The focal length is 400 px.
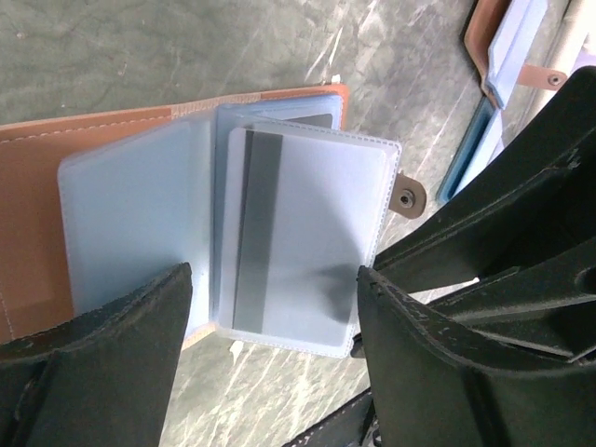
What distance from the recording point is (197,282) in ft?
0.484

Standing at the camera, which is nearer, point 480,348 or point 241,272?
point 480,348

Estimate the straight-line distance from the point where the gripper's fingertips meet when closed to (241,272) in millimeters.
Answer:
12

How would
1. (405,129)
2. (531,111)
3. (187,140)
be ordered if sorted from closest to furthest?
(187,140), (405,129), (531,111)

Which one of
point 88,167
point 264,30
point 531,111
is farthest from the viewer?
point 531,111

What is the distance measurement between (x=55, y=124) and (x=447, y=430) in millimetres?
113

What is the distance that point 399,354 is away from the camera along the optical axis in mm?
93

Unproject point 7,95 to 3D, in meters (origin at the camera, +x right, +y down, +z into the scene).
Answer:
(-0.070, -0.031, 0.095)

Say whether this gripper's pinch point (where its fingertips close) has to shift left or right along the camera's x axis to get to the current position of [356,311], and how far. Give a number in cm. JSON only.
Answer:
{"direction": "right", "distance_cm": 3.0}

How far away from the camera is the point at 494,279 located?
0.137 meters

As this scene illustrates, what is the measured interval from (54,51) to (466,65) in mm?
287

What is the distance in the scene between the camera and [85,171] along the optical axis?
0.097m

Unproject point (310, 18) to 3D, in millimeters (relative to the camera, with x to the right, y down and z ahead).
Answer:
(5, -83, 162)

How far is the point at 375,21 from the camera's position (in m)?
0.197

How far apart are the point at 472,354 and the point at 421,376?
11 mm

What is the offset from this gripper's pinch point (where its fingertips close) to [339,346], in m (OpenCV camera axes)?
(0.025, 0.028, 0.004)

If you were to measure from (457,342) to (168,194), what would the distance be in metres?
0.089

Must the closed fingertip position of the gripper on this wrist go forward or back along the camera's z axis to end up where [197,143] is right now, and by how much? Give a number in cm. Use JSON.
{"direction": "back", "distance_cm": 2.2}

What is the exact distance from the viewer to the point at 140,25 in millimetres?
112

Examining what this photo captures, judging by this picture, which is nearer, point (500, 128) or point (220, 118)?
point (220, 118)

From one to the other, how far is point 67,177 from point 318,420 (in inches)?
12.62

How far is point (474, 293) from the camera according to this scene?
0.448ft

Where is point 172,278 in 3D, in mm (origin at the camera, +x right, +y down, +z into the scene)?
(-39, 17, 125)

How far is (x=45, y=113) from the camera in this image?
10.2 centimetres

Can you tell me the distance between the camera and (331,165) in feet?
0.412

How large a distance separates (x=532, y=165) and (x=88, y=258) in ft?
0.474
